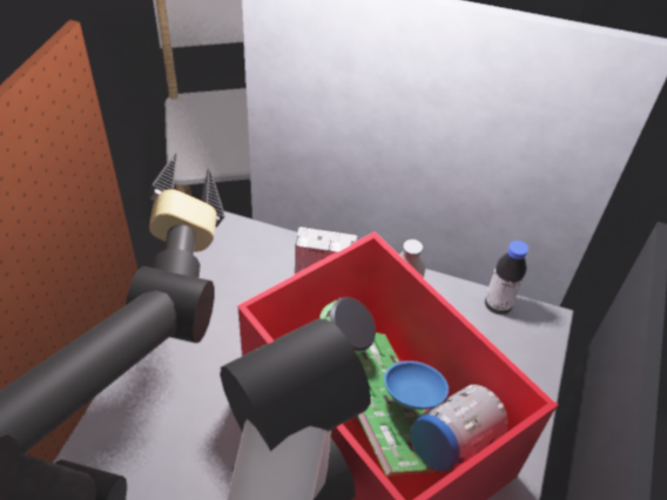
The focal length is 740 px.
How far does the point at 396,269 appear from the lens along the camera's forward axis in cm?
116.7

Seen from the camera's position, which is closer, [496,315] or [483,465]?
[483,465]

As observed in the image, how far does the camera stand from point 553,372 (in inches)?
50.84

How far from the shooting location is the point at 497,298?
1339 millimetres

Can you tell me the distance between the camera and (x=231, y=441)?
1167 mm

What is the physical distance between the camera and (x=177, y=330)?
901 millimetres

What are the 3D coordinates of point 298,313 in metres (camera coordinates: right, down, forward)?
(-0.056, 0.104, 1.187)

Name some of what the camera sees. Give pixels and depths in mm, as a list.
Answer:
- jar [459,427]: 1019 mm
- bottle [506,279]: 1297 mm
- can [352,322]: 1086 mm
- bowl [416,385]: 1107 mm

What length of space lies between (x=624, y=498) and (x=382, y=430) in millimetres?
311

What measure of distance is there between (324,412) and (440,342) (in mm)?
470

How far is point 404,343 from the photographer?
4.109 ft

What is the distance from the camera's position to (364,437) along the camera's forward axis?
1184mm

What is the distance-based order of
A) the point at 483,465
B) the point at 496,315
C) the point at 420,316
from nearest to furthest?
the point at 483,465
the point at 420,316
the point at 496,315

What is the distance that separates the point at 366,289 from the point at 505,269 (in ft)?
0.781

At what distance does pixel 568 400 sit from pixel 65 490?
3.344ft

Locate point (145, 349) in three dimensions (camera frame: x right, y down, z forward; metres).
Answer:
(-0.219, 0.115, 0.836)

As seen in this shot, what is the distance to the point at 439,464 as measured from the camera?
3.394 ft
